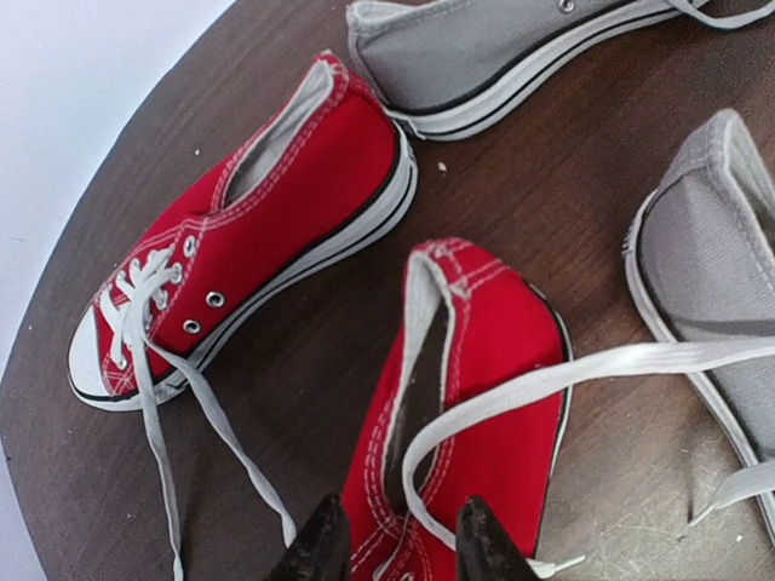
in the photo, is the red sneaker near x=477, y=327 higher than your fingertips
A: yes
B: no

A

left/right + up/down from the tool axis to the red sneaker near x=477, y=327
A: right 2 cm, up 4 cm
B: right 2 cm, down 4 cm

A

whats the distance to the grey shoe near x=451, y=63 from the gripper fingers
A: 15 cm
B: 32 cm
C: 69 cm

A

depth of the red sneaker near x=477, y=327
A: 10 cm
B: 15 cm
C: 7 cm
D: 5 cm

A

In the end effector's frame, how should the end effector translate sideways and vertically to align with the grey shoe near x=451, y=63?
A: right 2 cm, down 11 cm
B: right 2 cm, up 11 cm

B

